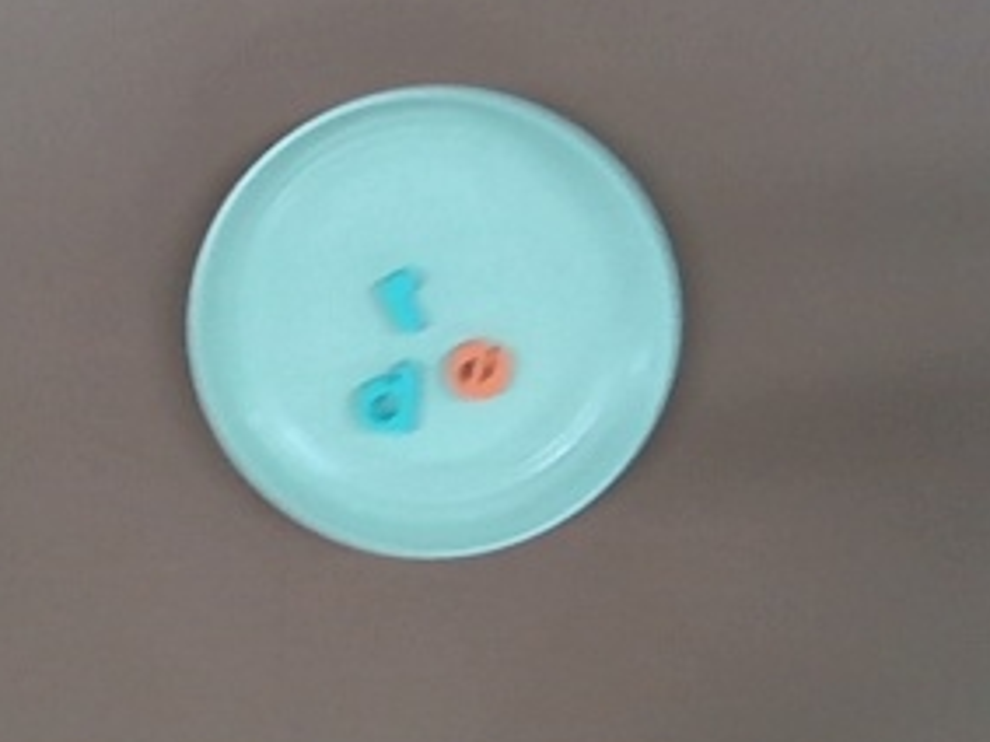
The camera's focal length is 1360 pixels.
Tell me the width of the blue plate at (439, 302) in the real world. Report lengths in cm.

19.9

